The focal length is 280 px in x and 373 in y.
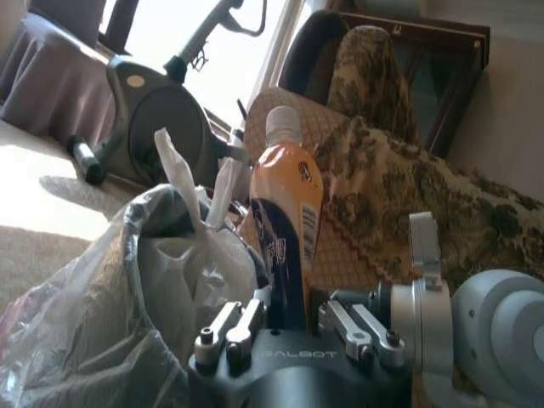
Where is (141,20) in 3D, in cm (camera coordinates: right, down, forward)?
(-114.6, -119.7, 234.1)

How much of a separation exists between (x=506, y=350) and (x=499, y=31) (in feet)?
10.729

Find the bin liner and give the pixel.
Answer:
(102, 290)

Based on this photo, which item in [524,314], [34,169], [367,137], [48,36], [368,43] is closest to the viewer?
[524,314]

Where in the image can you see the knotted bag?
(191,221)

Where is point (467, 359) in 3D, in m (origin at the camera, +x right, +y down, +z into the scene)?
(0.182, 0.108, 0.260)

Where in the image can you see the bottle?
(286,239)

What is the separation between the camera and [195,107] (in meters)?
1.774

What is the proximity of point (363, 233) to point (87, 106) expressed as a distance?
1.712 metres

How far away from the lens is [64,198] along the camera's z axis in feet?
3.587

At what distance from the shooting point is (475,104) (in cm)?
257.2

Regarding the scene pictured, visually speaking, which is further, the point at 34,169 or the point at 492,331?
the point at 34,169

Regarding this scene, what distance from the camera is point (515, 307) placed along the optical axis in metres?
0.236

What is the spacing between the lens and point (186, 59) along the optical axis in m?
1.665

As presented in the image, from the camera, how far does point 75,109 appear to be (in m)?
1.572

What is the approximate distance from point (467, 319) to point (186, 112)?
1.740 meters

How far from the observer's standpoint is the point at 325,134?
73.4 cm

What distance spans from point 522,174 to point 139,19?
3367mm

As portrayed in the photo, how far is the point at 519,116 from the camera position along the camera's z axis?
2.366 metres

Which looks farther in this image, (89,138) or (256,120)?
(89,138)
